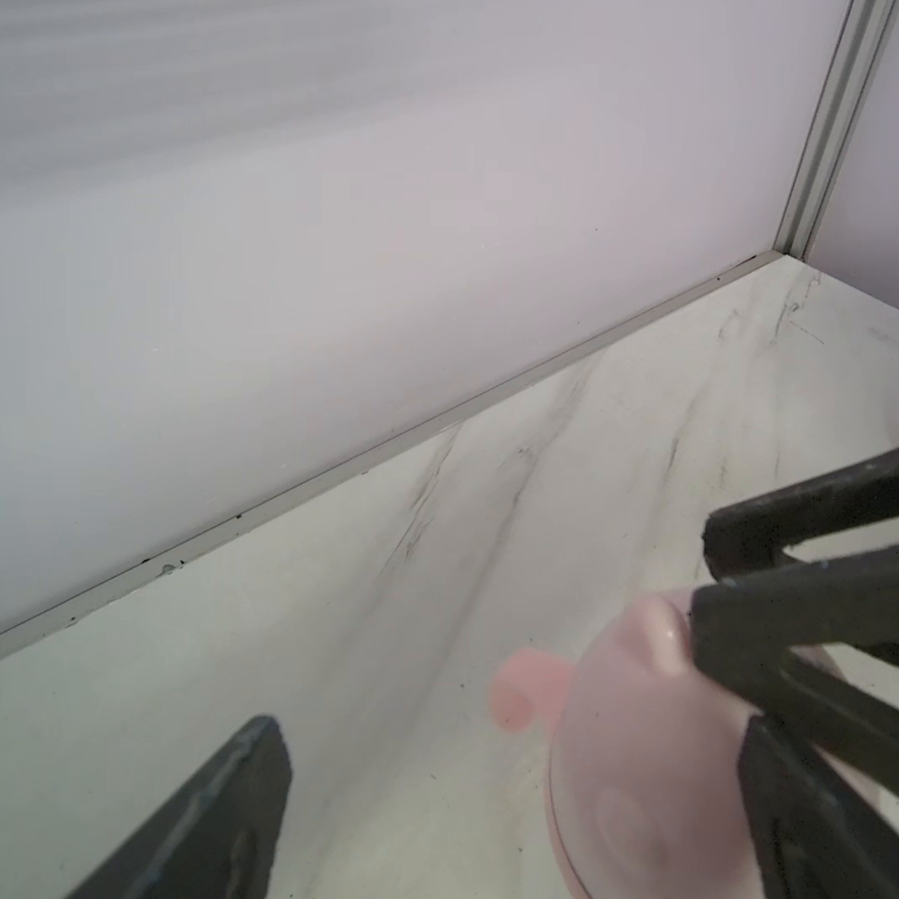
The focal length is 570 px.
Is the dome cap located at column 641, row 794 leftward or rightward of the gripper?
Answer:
Right
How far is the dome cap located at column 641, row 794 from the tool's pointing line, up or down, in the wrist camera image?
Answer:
Down by 0.018 meters
